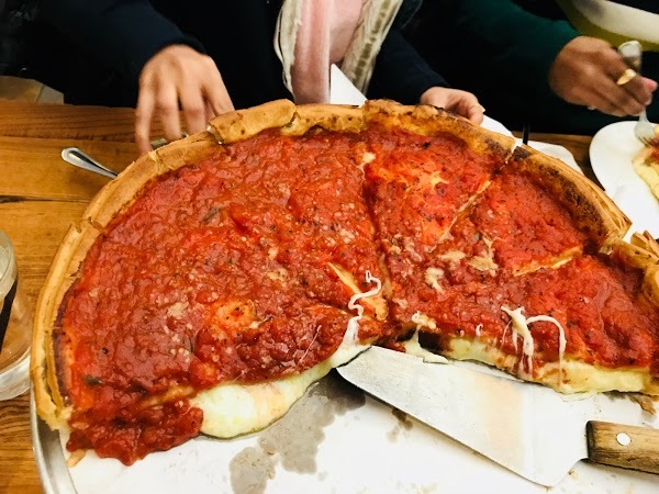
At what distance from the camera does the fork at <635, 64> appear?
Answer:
105.0 cm.
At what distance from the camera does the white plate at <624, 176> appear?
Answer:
100.5 cm.
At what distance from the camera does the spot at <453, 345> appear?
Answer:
81.1 cm.
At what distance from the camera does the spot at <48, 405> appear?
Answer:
70.7 cm.
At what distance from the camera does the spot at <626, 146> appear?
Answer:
104.0 cm.
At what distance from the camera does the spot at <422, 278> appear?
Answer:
83.4 cm.
